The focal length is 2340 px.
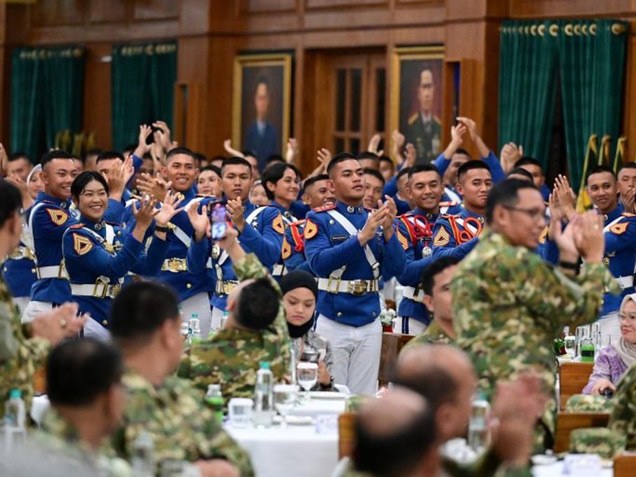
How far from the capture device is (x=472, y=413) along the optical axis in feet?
27.8

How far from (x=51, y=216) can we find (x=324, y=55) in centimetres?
1218

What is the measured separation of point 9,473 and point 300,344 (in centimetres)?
726

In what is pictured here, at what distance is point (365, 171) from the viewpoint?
19.0 meters

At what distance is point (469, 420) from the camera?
872 cm

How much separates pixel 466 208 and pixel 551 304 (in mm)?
7003

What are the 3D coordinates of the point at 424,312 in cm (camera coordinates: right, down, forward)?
(70, 49, 1540)

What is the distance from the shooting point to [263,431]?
9798 mm

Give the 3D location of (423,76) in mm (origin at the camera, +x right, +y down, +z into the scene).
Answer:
(1089, -1674, 24159)

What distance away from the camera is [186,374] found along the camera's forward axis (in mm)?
10174

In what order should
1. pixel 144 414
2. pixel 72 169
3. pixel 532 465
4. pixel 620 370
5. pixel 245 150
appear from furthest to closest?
pixel 245 150 > pixel 72 169 > pixel 620 370 > pixel 532 465 > pixel 144 414

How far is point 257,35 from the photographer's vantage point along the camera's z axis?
1074 inches

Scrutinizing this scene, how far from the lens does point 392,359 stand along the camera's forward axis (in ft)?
45.8

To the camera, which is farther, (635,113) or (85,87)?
(85,87)

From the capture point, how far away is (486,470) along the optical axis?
22.2 feet

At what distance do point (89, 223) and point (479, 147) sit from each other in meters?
6.35

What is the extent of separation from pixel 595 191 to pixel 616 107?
3.74 metres

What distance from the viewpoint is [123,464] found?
659 centimetres

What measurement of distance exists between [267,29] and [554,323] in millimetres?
18562

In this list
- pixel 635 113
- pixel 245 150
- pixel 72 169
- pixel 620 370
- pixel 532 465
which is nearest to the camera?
pixel 532 465

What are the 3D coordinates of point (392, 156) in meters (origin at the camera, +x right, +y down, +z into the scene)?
(0.77, -0.84, 24.17)

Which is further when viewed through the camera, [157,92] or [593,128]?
[157,92]

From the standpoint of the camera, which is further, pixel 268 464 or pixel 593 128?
pixel 593 128
